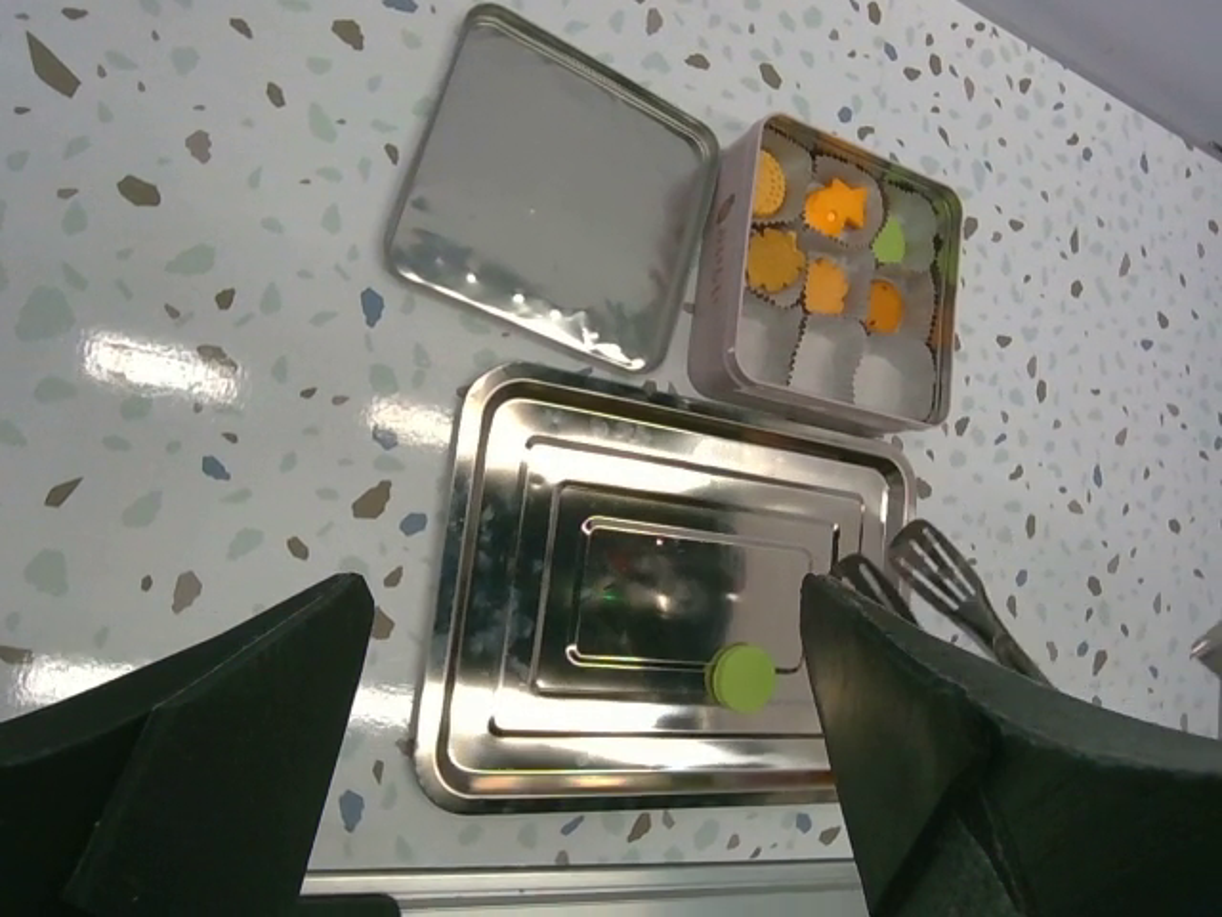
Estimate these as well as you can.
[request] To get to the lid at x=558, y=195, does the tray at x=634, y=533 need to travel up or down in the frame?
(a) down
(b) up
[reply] (b) up
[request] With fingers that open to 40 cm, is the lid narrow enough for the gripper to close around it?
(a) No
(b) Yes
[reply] (b) Yes
